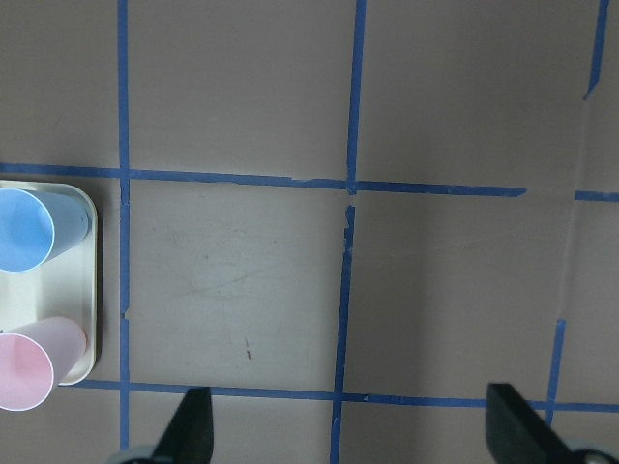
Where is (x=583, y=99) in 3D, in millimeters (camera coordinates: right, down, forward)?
(278, -136, 459)

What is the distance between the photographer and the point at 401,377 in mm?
502

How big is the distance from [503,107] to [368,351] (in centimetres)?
29.6

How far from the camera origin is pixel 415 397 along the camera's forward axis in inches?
19.86

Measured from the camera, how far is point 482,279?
48.6cm

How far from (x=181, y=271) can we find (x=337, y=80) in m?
0.260

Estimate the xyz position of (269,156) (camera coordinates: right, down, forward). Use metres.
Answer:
(-0.046, -0.079, 0.468)

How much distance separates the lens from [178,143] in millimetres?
466

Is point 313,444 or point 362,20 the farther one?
point 313,444

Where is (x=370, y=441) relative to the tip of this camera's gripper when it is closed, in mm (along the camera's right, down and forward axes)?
(54, 182, 352)

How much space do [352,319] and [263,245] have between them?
12.7cm

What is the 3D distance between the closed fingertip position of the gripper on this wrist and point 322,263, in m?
0.324

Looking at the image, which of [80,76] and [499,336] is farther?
[499,336]

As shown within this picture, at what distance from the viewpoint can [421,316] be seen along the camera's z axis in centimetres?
49.1

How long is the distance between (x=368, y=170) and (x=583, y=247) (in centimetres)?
24.7

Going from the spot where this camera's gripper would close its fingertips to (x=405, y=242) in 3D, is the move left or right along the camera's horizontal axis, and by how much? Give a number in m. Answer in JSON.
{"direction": "right", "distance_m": 0.087}

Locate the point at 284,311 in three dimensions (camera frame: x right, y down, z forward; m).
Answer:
(-0.032, 0.088, 0.491)

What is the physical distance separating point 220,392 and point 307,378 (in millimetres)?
100

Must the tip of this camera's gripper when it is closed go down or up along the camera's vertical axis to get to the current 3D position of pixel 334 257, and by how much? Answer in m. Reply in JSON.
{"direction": "up", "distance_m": 0.030}

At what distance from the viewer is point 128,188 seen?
0.473 meters

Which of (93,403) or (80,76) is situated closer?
(80,76)

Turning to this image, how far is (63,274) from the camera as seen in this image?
483mm

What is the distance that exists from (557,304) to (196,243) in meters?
0.399

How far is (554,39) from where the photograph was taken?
0.451 metres

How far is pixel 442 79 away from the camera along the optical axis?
45.6 centimetres
